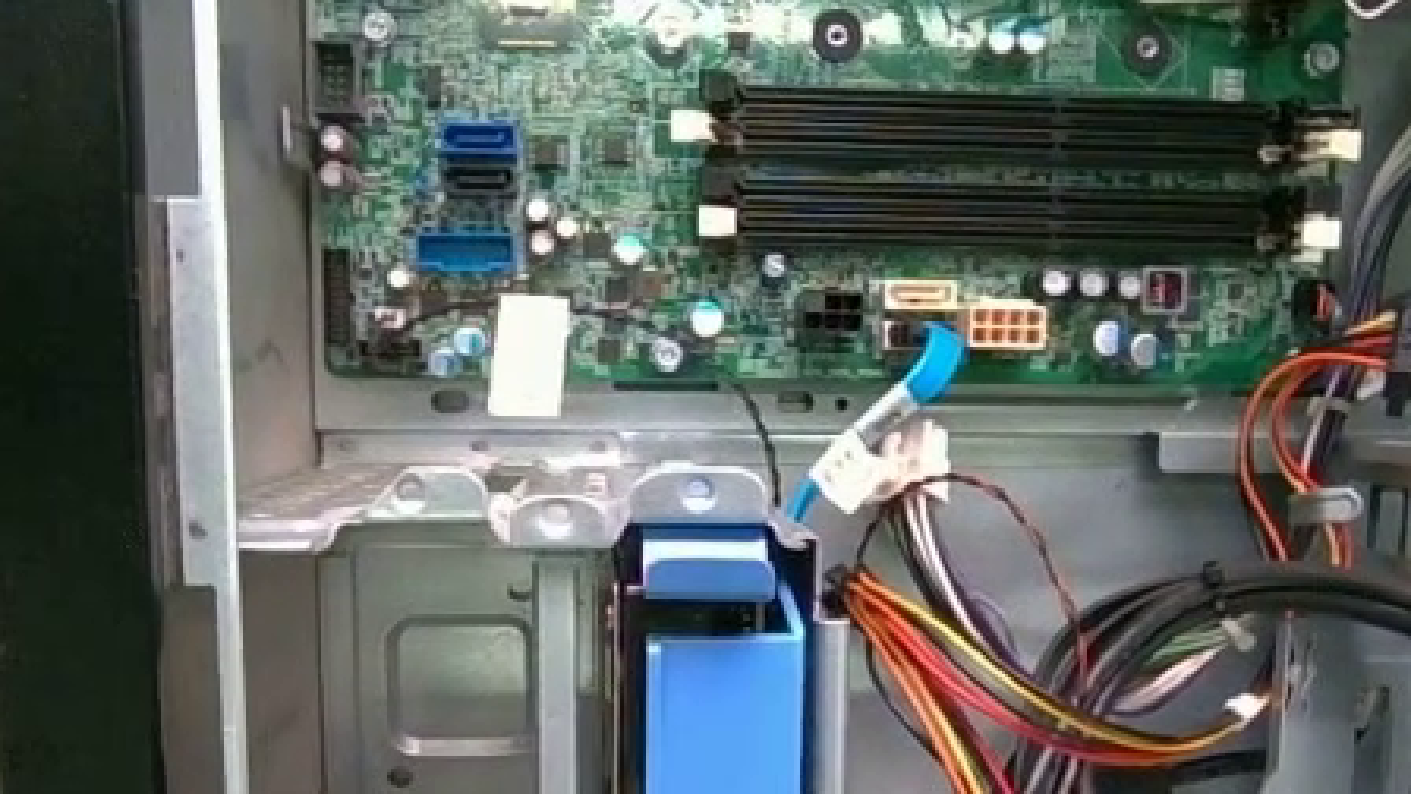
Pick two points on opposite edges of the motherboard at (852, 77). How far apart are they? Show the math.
Actual size ≈ 24.1 cm
Edge pixels: (313, 77), (1340, 77)
Size in pixels = 1340 − 313 = 1027 px
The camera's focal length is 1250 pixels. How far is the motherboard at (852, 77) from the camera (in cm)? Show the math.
Depth = focal length × actual size ÷ size in pixels = 1250 × 24.1 ÷ 1027 = 29.3 cm
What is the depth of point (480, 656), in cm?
31.5
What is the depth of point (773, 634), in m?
0.162
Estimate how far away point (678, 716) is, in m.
0.161
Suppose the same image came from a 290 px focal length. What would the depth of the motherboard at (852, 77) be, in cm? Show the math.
Depth = focal length × actual size ÷ size in pixels = 290 × 24.1 ÷ 1027 = 6.8 cm
